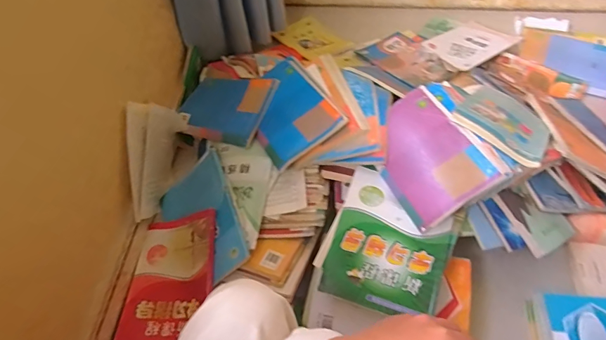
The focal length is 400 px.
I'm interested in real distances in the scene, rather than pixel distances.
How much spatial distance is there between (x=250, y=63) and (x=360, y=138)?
1.489 feet

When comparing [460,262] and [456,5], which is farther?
[456,5]

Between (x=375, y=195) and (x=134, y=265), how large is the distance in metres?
0.56

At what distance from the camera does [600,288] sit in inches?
32.51

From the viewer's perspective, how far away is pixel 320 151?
2.761 feet

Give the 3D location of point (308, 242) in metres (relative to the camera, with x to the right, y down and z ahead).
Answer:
(0.011, 0.151, 0.842)

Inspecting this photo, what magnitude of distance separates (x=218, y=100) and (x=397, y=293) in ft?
2.13

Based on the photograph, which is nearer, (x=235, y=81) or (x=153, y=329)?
(x=153, y=329)

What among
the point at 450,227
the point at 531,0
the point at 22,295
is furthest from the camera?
the point at 531,0

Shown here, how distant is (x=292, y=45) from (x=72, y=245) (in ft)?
2.90

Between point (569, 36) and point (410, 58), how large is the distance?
1.664 ft

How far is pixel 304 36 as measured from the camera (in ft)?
4.39

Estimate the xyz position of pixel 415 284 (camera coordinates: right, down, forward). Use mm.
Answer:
(204, 208, 728)

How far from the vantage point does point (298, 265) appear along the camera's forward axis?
81.1 cm

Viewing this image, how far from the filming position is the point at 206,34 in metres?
1.13

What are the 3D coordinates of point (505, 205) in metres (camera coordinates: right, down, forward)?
(0.415, 0.073, 0.821)

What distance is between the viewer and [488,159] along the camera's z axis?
2.434 feet

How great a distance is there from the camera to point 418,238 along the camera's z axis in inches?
30.27

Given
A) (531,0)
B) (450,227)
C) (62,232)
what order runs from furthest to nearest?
(531,0), (450,227), (62,232)

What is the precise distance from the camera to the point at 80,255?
0.74 meters

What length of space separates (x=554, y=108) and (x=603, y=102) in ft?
0.74

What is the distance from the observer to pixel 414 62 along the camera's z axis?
3.873 ft
